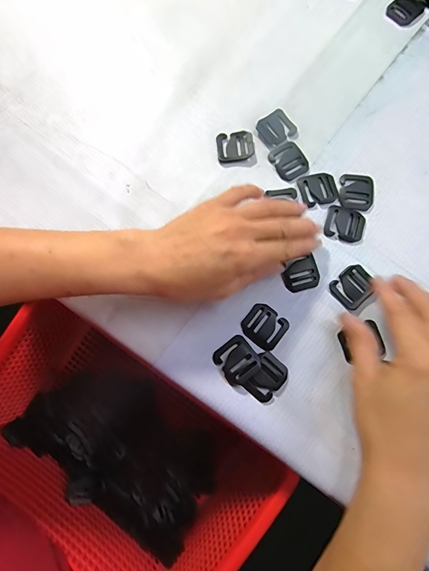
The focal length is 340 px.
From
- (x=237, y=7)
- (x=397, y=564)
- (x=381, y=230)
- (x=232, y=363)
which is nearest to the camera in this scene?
(x=397, y=564)

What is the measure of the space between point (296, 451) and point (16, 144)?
0.375 m

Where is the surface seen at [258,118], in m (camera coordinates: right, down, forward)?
(0.043, -0.165, 0.333)

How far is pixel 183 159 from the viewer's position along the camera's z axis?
12.89 inches

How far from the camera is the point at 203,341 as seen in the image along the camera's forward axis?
292 millimetres

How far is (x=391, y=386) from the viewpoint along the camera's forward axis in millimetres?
224

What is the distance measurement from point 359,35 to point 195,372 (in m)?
0.388

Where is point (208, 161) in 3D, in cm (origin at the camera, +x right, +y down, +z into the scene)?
(-0.6, -12.1, 32.8)

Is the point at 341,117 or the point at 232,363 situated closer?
the point at 232,363

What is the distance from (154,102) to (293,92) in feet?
0.461

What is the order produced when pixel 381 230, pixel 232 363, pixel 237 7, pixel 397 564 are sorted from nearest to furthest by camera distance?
pixel 397 564 < pixel 232 363 < pixel 381 230 < pixel 237 7

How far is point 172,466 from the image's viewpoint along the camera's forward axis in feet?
1.347

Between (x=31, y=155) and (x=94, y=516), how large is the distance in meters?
0.393

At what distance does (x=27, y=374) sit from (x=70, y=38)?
1.218ft

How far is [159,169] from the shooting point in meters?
0.324

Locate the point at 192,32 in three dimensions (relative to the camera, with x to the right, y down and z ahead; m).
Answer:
(-0.024, -0.266, 0.349)

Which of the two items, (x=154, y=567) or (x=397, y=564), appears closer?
(x=397, y=564)

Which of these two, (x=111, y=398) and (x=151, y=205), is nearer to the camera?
(x=151, y=205)

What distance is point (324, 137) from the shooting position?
13.15 inches

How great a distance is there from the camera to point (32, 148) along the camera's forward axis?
0.322 meters

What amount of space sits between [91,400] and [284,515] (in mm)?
271

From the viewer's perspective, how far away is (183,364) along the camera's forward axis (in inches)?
11.31

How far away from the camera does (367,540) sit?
0.215 m
